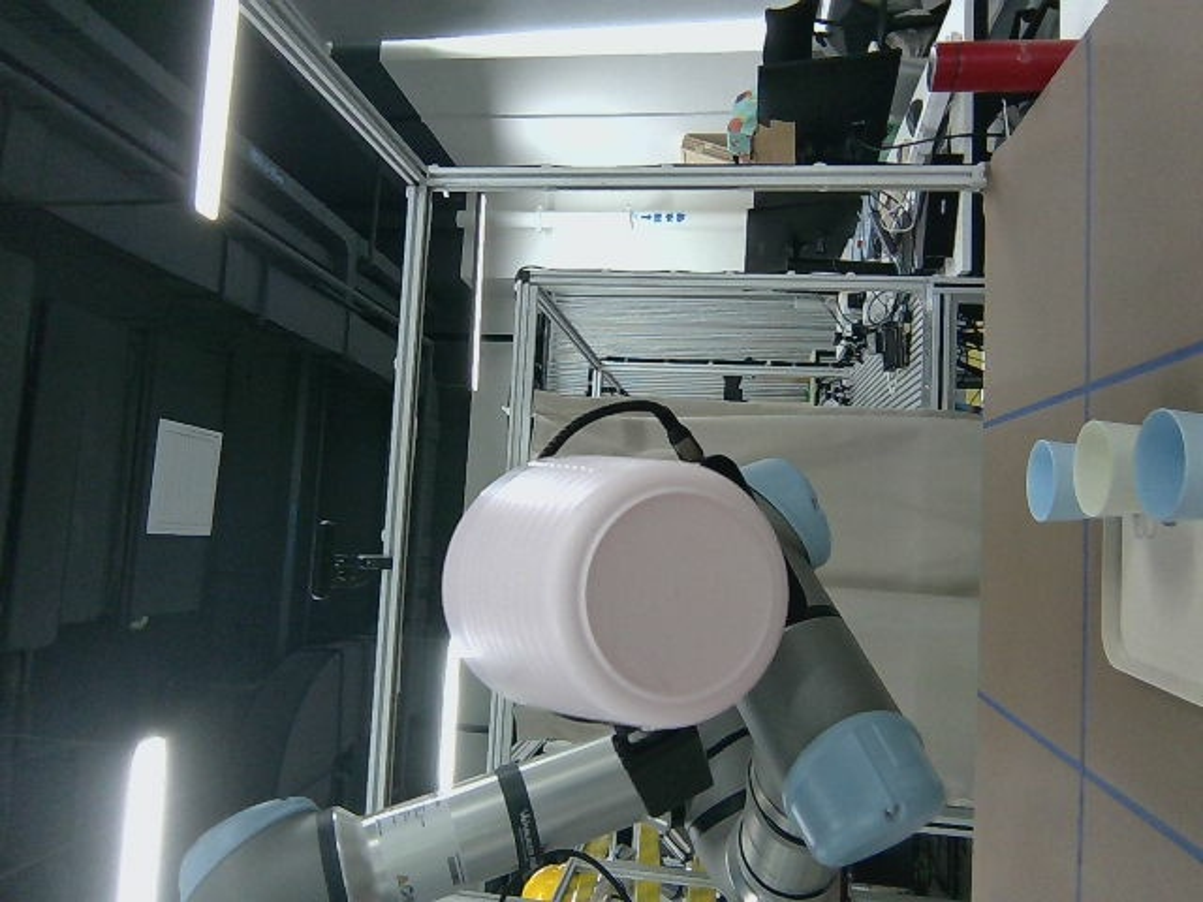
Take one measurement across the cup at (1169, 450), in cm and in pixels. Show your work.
Physical span ≈ 7.3 cm
Opposite edges: (1169, 410), (1169, 519)
Span in the image = 519 - 410 = 109 px
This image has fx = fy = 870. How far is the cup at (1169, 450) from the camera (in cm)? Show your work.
Distance from the camera = focal length × physical span / span in the image = 870 × 7.3 / 109 = 58.3 cm
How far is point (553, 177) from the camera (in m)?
1.432
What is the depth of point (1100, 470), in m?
0.717
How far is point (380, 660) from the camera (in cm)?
140.4
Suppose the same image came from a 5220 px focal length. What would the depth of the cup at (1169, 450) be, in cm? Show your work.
Distance from the camera = focal length × physical span / span in the image = 5220 × 7.3 / 109 = 349.6 cm
